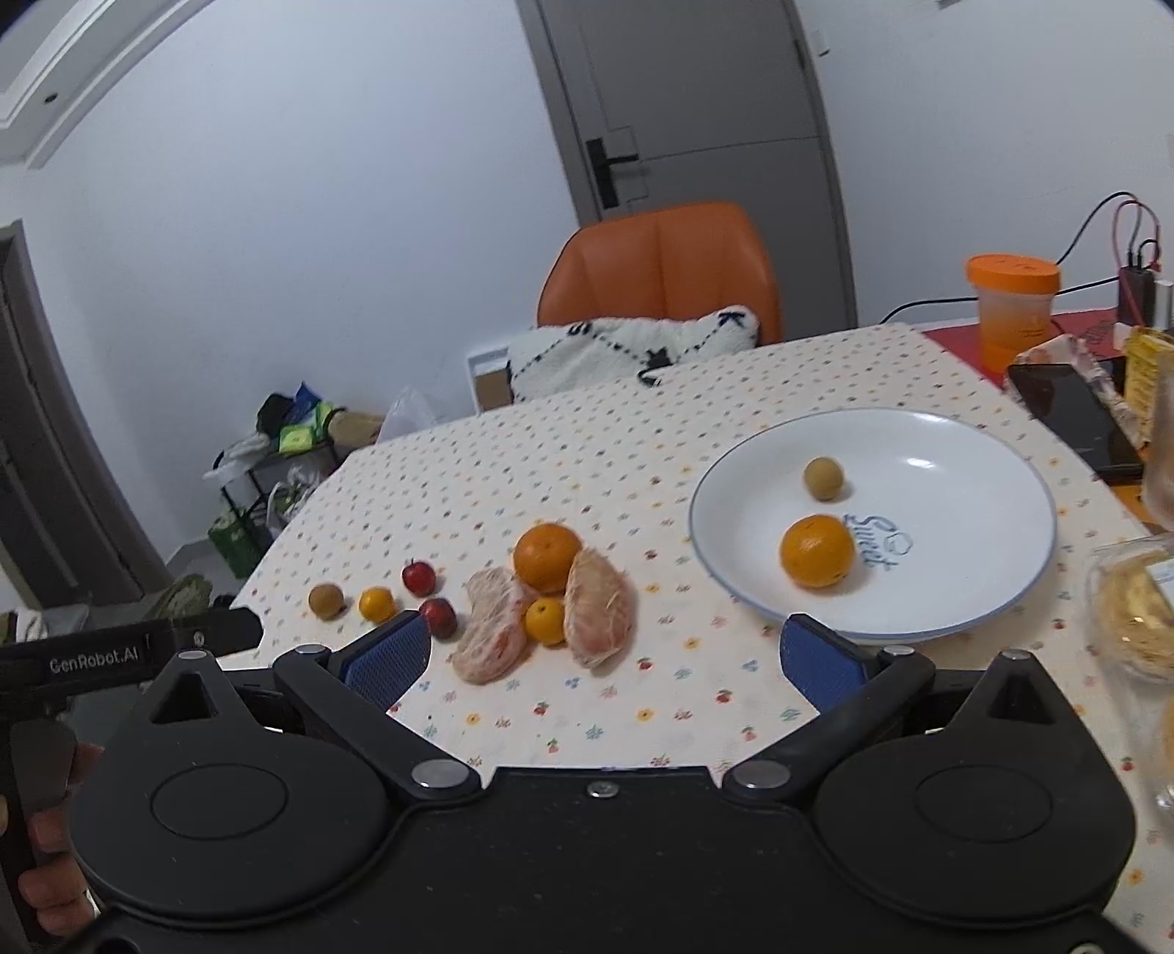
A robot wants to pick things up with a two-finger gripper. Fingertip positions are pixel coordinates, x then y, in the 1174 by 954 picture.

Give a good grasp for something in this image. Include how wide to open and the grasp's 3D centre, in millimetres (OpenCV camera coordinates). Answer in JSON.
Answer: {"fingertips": [[768, 555], [844, 609]], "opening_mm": 60, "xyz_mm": [105, 50, 272]}

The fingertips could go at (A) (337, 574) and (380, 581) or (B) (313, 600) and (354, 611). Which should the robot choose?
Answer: B

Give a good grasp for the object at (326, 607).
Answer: [[310, 622], [353, 596]]

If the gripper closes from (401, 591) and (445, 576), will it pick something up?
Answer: Yes

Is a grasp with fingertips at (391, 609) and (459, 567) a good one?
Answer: No

